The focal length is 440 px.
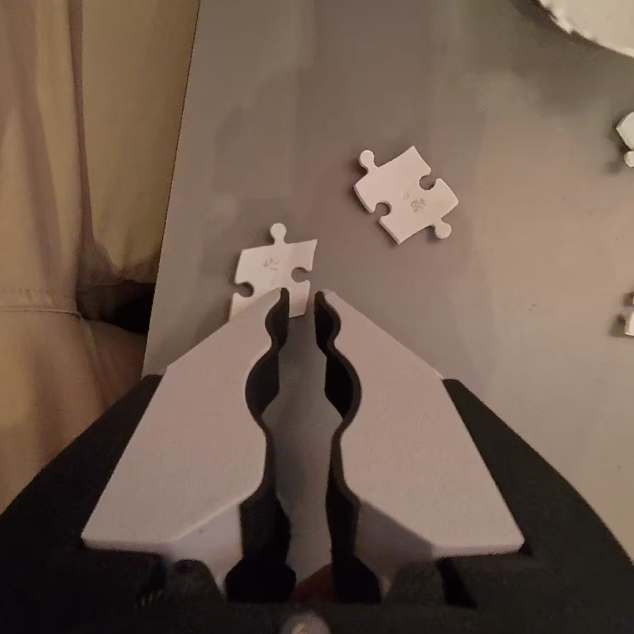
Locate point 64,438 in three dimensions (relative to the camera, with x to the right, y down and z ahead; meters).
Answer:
(-0.102, 0.049, 0.172)

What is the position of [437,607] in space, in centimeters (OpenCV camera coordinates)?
(1.4, 3.5, 5.2)

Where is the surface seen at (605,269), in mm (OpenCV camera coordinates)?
(105, -17, 166)

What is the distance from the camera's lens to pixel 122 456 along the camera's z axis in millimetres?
74

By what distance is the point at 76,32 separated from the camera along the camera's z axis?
18.4 centimetres

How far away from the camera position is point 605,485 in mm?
158

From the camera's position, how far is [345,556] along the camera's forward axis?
0.149 m

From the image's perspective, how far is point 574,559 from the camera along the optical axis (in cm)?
6.2

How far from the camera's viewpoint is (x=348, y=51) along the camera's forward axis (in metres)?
0.169

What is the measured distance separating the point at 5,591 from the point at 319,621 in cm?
4.1

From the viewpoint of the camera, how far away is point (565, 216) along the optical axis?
0.549ft

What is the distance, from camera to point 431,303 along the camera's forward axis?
161mm

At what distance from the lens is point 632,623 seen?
0.055m
